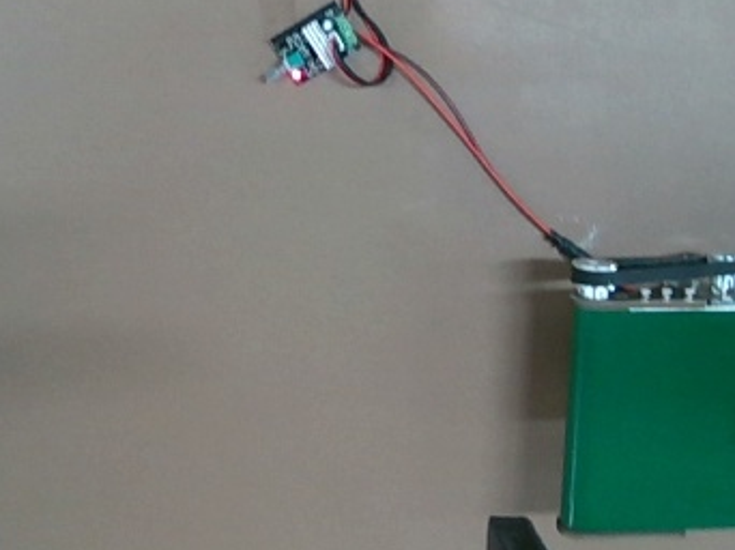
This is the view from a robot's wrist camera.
Looking at this picture, how long is the small circuit board near (308, 48)?
Answer: Maybe 0.065m.
Could you tell me the width of the small circuit board near (308, 48)?
Answer: About 0.037m across.
What's the camera depth reading for the small circuit board near (308, 48)?
Answer: Estimated at 0.537m.
